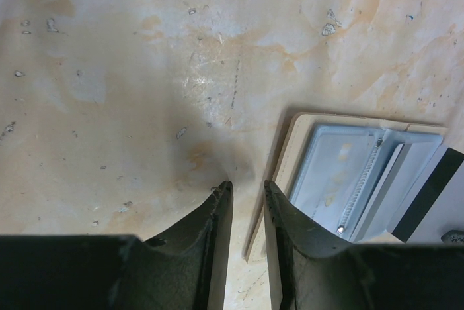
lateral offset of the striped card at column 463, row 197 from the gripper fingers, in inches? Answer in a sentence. The TCP must translate sideways to align with the striped card at column 463, row 197, by 5.9 inches to the right.
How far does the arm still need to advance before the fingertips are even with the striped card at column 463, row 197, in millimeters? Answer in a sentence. Counting only the direction the gripper points, the striped card at column 463, row 197 is ahead of the jaw tips by 19 millimeters.
